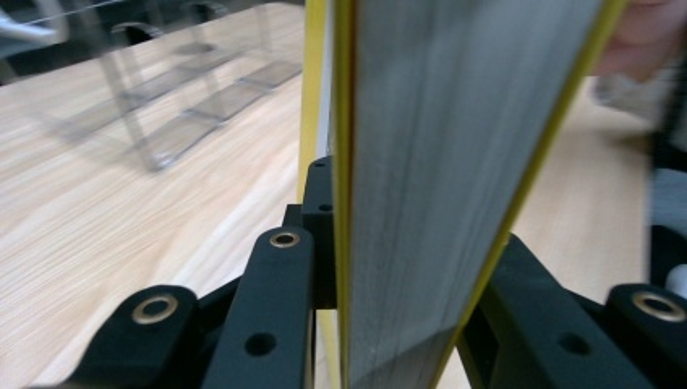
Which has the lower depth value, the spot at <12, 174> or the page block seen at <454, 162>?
the page block seen at <454, 162>
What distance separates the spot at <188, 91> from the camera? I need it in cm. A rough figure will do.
38 centimeters
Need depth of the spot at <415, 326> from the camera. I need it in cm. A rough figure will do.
7 centimeters
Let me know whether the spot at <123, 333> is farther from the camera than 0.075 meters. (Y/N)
N
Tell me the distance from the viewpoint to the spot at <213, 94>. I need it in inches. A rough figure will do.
15 inches
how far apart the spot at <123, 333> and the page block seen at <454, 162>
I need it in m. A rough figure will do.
0.06 meters
